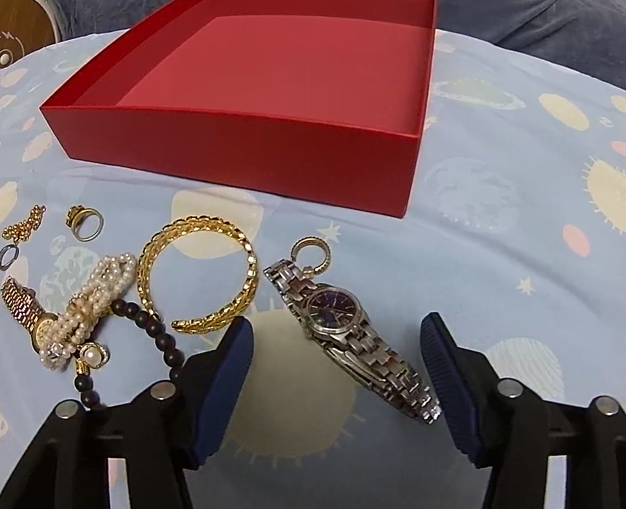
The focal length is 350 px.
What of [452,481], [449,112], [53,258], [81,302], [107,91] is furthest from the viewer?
[107,91]

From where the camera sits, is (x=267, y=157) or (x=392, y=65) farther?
(x=392, y=65)

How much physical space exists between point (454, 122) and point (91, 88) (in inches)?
10.40

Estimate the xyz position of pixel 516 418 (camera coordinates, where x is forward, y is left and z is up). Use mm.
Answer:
(62, -44, -37)

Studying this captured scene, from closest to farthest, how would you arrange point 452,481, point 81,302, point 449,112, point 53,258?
point 452,481 → point 81,302 → point 53,258 → point 449,112

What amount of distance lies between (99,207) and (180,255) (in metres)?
0.071

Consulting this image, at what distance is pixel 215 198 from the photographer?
0.176m

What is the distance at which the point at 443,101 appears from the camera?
210mm

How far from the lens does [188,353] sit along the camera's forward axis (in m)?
0.136

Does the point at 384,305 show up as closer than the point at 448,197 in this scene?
Yes

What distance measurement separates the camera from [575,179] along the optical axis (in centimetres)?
17.1

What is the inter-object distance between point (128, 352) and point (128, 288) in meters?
0.032

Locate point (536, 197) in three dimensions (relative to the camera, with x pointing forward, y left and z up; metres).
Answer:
(0.164, -0.123, 0.030)

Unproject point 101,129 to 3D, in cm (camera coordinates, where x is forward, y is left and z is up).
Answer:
(16.9, 12.5, 6.9)

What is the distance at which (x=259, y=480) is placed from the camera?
0.107m

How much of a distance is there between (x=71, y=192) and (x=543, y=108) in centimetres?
34.2

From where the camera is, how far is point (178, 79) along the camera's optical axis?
0.250m

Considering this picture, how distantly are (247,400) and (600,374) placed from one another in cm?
15.2

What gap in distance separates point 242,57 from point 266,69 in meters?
0.036

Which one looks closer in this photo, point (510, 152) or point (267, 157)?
point (267, 157)

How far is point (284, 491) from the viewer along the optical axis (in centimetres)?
10.5

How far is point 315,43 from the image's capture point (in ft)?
0.867

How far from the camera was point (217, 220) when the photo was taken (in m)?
0.168
